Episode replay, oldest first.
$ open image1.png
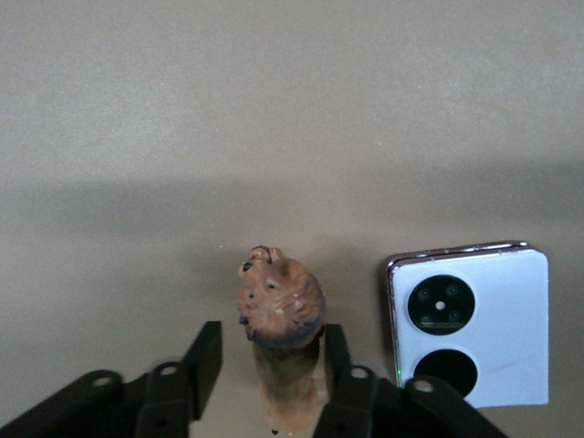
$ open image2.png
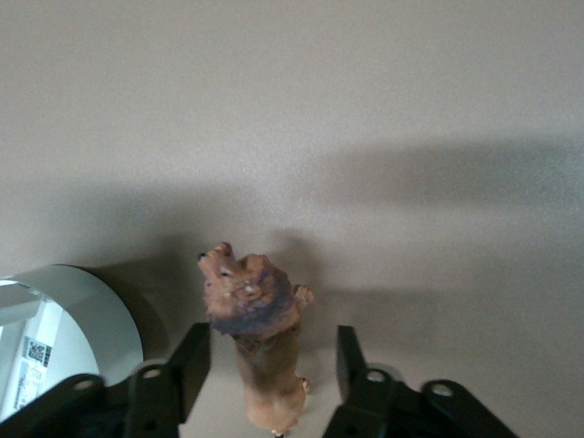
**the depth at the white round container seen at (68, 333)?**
It's about 197 millimetres away.

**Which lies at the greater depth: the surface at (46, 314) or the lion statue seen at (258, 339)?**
That would be the surface at (46, 314).

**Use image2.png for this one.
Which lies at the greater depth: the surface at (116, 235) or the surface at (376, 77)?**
the surface at (116, 235)

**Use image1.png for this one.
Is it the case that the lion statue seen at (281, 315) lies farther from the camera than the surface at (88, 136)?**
No

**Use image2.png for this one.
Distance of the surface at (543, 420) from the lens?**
The surface at (543, 420) sits about 181 millimetres away.

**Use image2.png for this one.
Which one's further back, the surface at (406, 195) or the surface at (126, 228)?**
It would be the surface at (126, 228).

